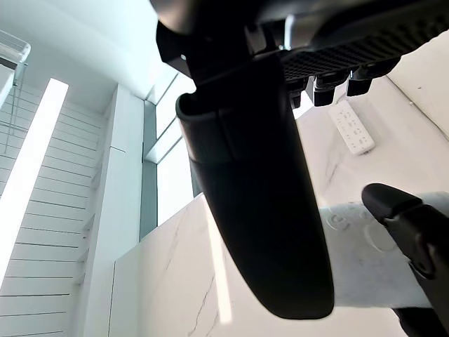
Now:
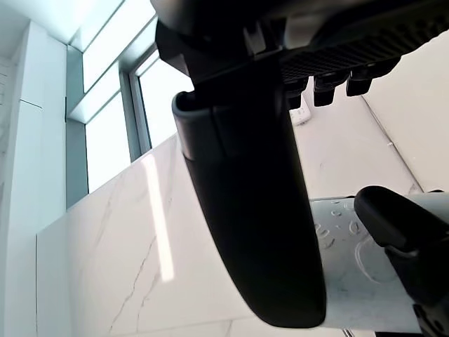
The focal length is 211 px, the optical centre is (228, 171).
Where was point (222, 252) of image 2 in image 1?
on the gripper
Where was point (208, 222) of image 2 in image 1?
on the gripper
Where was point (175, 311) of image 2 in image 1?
out of view
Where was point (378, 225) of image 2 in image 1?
on the gripper
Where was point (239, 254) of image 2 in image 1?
on the gripper
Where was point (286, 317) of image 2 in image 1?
on the gripper
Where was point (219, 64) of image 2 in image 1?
on the gripper
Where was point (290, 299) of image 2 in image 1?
on the gripper
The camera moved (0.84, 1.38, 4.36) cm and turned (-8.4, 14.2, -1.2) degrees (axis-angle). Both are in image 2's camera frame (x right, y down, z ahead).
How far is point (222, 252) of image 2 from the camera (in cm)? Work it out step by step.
Match in image 1: it moves with the camera, so can't triangulate
Depth: about 6.3 cm
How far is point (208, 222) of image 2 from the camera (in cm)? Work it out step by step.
Match in image 1: it moves with the camera, so can't triangulate
Depth: about 6.2 cm
